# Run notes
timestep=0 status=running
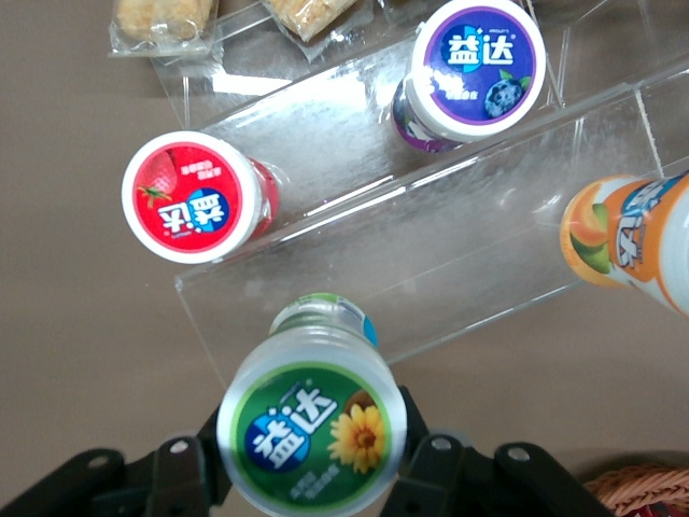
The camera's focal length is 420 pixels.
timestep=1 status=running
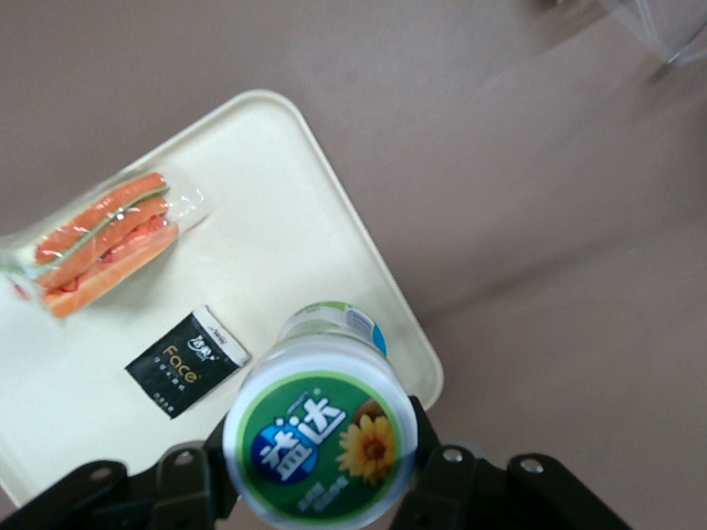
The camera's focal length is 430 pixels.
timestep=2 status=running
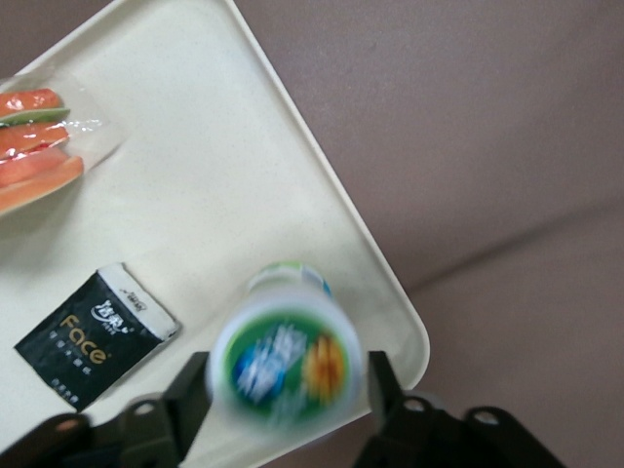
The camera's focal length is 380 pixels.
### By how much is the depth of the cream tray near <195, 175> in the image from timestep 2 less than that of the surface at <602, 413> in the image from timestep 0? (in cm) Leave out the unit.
14.4

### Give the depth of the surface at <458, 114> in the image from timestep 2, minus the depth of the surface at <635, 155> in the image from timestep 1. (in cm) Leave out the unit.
-8.9

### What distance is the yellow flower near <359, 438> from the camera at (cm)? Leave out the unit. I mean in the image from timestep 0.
11.4

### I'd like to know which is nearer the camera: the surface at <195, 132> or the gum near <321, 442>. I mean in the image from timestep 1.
gum near <321, 442>

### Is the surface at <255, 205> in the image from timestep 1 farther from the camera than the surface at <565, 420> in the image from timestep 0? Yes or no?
No.

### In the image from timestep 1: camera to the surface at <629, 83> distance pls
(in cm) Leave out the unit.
28.3

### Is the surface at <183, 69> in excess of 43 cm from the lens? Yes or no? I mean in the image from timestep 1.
No.

